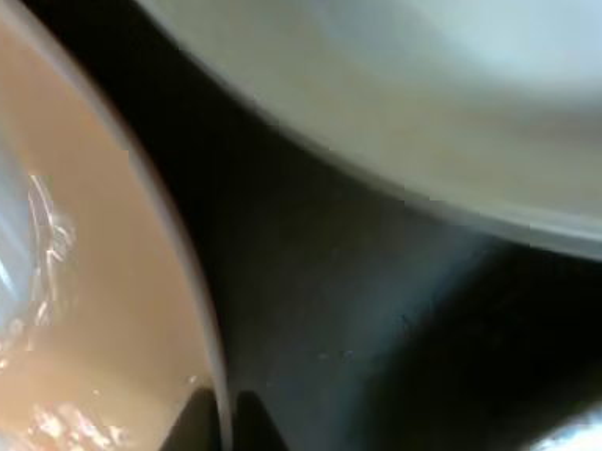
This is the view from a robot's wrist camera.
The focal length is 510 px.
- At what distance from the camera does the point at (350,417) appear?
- 11 cm
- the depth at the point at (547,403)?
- 11 cm
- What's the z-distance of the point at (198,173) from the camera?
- 9 cm
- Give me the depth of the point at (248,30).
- 8 cm
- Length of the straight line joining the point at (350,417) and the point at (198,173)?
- 6 cm
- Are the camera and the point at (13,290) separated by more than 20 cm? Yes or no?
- no
